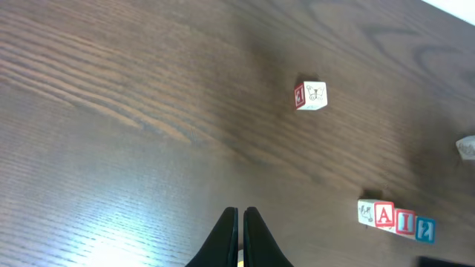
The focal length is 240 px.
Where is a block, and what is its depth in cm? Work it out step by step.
Position in the image: (310, 90)
Opposite edges: (295, 96), (326, 96)
Apparent span = 326 - 295 = 31 px
Physical span ≈ 4.0 cm
Depth = focal length * physical span / apparent span = 240 * 4.0 / 31 = 31.0 cm
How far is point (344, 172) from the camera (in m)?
0.328
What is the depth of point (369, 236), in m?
0.323
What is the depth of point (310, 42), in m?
0.347
